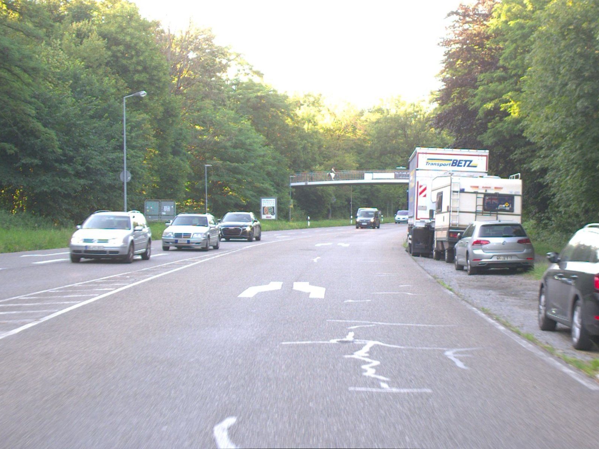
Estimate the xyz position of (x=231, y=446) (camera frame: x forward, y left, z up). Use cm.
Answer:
(836, 44, -144)

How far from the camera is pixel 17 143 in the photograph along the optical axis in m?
64.4

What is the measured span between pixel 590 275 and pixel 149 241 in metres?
23.9

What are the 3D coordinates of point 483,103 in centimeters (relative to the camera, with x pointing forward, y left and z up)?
(5721, -821, 539)

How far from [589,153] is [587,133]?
3101 millimetres

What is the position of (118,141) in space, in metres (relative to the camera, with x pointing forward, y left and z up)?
(71.53, 10.10, 4.56)

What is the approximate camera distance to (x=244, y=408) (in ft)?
32.8

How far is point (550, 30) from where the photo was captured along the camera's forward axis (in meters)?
50.0

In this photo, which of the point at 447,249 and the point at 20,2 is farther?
the point at 20,2

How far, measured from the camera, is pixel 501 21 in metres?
59.9

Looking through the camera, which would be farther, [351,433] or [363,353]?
[363,353]

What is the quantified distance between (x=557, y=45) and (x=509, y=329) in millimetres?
25736

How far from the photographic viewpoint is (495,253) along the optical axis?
33423 mm

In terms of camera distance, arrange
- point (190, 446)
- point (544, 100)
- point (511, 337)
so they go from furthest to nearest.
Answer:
point (544, 100), point (511, 337), point (190, 446)

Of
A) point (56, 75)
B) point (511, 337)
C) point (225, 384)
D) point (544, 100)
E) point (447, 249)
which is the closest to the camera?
point (225, 384)

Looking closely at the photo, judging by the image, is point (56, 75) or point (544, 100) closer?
point (544, 100)

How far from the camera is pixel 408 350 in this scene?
14.3 m

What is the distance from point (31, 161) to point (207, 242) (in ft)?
73.4

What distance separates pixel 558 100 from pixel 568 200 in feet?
19.9

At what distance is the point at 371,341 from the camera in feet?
49.9

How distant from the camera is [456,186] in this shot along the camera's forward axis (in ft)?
133

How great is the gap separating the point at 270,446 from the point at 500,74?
5024cm

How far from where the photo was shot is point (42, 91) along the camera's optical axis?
67.7m
